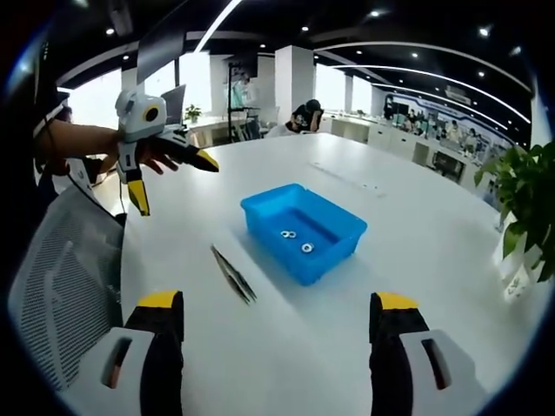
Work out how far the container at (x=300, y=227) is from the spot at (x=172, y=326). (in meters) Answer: 0.27 m
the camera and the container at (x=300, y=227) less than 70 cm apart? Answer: yes
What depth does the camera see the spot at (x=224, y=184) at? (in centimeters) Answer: 48 cm
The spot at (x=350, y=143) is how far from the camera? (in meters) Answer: 0.99 m
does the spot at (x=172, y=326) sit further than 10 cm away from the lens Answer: no
